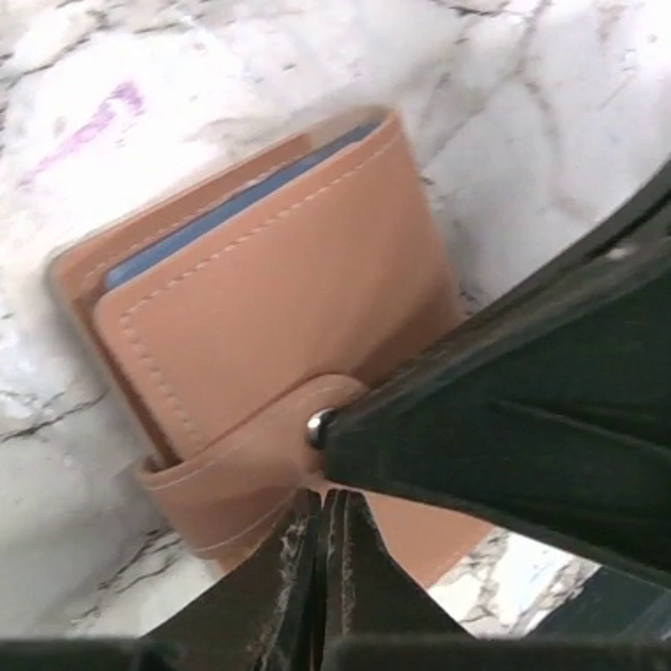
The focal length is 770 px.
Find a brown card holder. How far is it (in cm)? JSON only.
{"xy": [263, 325], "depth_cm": 14.3}
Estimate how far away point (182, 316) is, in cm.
13.4
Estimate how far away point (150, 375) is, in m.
0.134
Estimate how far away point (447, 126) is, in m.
0.179
